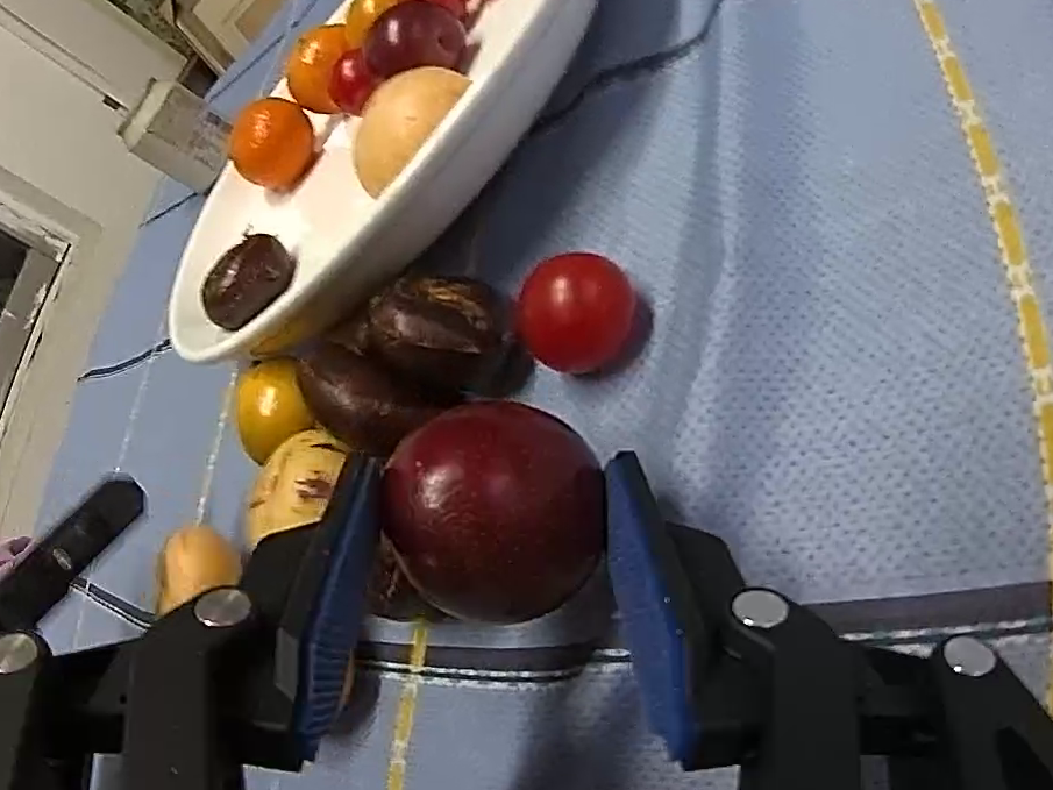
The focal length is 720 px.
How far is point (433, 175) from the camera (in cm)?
17.7
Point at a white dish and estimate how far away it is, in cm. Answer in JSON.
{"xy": [499, 137], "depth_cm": 18.6}
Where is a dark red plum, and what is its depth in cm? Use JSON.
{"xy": [492, 521], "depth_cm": 10.8}
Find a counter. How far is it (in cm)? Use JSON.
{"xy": [1022, 346], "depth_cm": 9.8}
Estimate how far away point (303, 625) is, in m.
0.076
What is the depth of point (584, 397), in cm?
16.8
